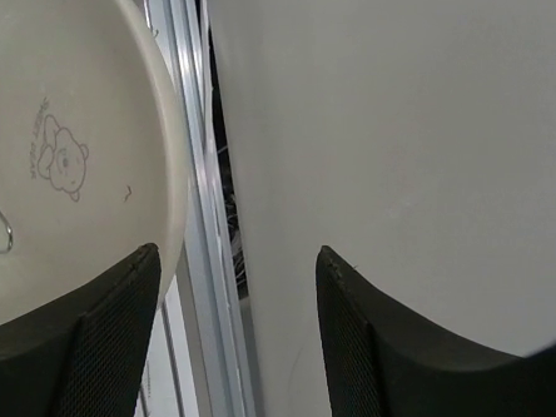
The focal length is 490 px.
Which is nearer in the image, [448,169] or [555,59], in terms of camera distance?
[555,59]

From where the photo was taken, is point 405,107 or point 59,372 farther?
point 405,107

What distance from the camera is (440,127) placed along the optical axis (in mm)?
340

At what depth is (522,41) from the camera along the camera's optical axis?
0.29 metres

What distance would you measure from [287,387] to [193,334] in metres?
0.14

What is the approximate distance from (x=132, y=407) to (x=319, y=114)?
32.7 cm

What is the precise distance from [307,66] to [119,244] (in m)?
0.26

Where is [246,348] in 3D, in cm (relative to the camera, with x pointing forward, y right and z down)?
(53.6, -3.5, 15.3)

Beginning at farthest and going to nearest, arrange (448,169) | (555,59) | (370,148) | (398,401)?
(370,148) > (448,169) > (555,59) > (398,401)

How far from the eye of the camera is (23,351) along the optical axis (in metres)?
0.07

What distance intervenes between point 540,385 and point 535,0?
0.31 meters

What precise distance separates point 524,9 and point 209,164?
28.9 cm

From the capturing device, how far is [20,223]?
0.847 feet

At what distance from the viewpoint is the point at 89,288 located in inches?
4.11

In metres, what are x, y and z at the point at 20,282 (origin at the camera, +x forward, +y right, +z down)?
(0.257, -0.139, 0.040)

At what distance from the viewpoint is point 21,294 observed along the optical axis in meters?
0.26

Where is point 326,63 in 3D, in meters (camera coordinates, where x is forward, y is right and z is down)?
(0.396, 0.039, -0.117)

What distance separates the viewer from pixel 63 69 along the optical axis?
0.694ft

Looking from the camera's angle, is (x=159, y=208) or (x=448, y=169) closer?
(x=159, y=208)

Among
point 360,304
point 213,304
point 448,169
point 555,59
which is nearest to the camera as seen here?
point 360,304

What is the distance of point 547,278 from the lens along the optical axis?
1.020 ft

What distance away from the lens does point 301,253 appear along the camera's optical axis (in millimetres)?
457
